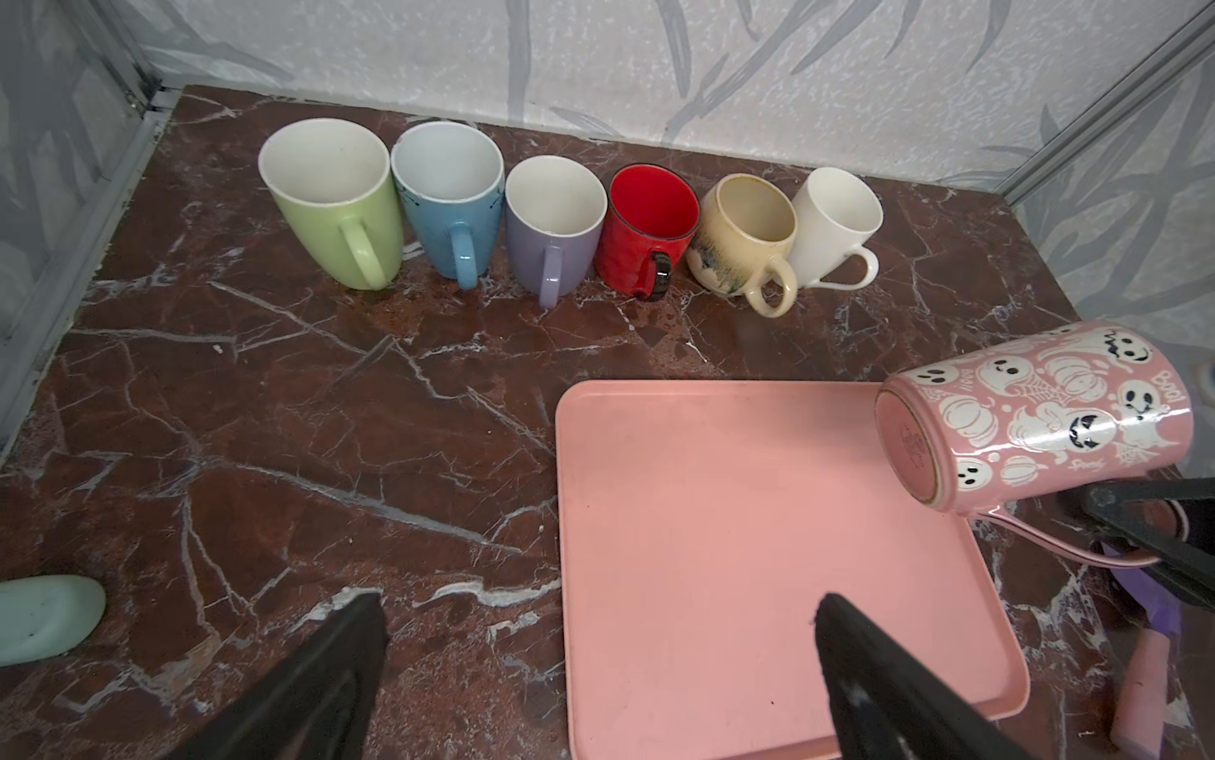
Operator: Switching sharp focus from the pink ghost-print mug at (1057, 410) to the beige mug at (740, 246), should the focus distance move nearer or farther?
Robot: farther
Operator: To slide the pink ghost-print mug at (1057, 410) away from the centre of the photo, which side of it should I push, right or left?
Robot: left
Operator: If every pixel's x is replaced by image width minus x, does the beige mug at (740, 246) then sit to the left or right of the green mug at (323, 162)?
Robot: left
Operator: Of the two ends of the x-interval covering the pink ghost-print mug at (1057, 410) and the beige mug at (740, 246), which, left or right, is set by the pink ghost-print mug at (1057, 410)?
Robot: right
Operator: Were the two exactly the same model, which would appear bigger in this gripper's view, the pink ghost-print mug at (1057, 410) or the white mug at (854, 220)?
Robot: the pink ghost-print mug
